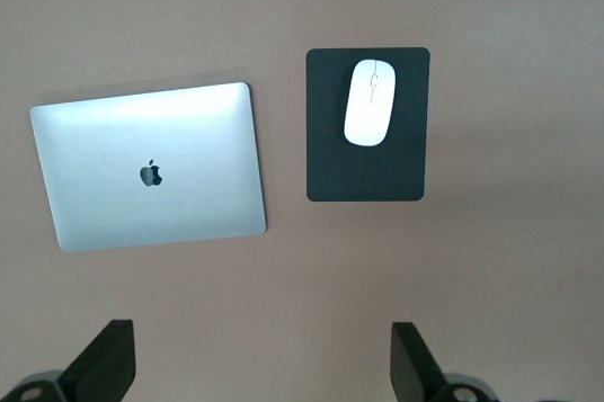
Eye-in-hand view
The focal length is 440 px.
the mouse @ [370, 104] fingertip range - 0.449m
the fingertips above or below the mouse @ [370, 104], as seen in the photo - below
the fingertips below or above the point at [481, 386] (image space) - above
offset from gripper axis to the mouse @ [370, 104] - 0.114m right, then 0.124m up
